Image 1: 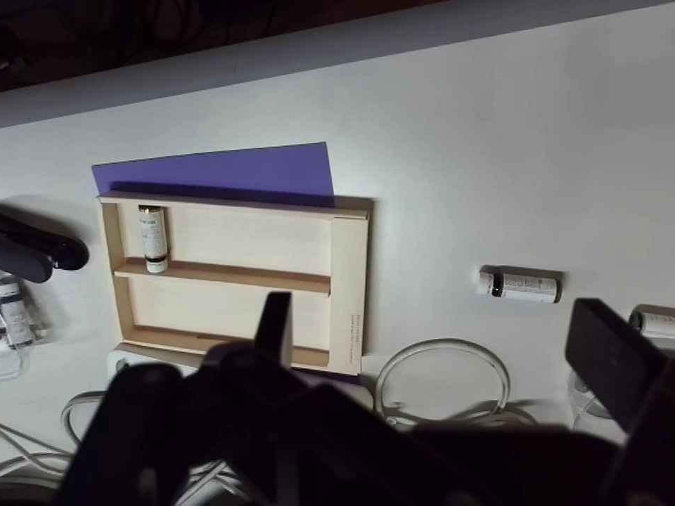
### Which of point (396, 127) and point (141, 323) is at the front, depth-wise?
Point (396, 127) is the nearer one.

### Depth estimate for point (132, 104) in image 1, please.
0.512 meters or so.

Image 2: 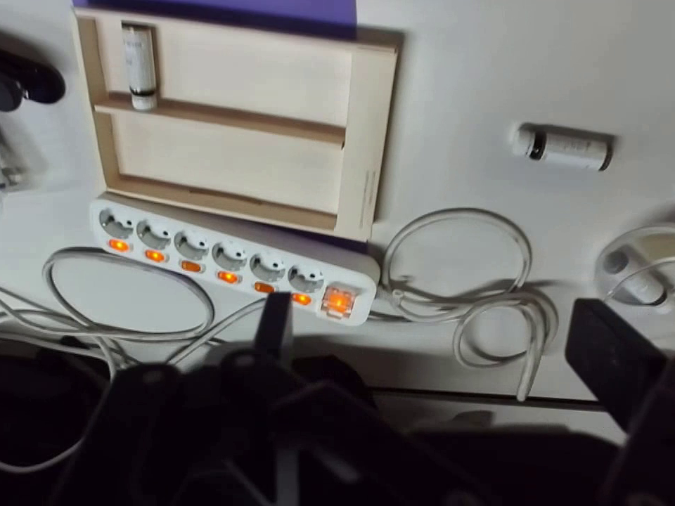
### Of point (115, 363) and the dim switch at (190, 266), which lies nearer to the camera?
The dim switch at (190, 266) is nearer.

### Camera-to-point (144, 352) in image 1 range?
Depth: 0.598 meters.

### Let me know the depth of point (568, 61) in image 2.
Depth: 0.419 meters.

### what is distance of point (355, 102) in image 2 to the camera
About 0.453 meters.

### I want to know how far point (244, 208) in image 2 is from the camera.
About 0.533 meters from the camera.

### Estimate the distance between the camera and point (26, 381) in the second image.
Its depth is about 0.738 meters.

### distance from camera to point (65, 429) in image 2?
Approximately 0.716 meters.

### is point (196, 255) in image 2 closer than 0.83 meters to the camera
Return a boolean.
True

